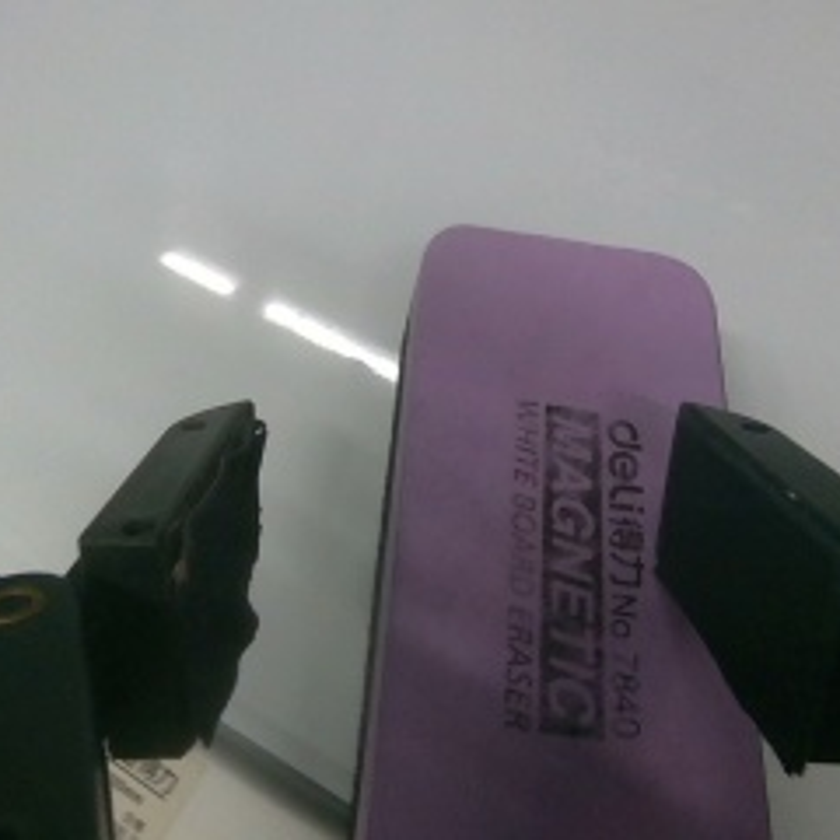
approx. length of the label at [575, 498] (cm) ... 5
